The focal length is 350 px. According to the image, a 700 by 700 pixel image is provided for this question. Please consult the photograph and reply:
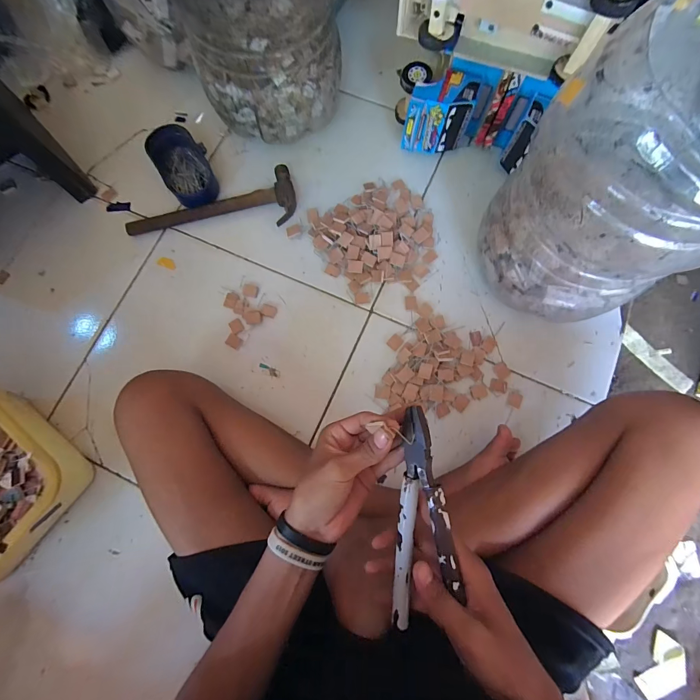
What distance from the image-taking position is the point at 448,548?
0.983ft

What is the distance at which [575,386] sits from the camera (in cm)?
54.9

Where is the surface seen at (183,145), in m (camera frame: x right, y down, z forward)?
(-0.302, -0.371, 0.626)

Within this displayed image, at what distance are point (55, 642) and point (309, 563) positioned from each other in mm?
487

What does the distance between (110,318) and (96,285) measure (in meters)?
0.07

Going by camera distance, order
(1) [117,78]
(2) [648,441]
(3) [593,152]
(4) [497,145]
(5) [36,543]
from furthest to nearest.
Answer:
(1) [117,78]
(4) [497,145]
(5) [36,543]
(2) [648,441]
(3) [593,152]

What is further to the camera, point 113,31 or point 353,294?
point 113,31

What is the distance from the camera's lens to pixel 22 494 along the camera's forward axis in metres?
0.50

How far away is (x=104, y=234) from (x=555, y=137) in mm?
680

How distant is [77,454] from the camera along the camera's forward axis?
51.1 cm

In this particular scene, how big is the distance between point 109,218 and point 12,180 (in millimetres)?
215

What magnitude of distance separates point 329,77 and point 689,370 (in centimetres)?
84.6

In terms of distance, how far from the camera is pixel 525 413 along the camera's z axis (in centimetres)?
53.7

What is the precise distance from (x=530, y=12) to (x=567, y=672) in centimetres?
79.1

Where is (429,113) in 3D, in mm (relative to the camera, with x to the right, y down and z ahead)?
(126, -373, 545)

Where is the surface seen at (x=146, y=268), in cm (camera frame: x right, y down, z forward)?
(-35.0, -14.0, 59.4)

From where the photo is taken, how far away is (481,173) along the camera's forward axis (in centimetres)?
63.5

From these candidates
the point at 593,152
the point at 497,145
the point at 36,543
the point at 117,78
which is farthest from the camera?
the point at 117,78

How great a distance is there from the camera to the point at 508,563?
1.309 ft

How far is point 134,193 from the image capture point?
62.7 cm

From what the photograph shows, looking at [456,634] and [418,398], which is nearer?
[456,634]

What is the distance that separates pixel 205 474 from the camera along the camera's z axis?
430mm

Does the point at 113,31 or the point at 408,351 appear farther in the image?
the point at 113,31
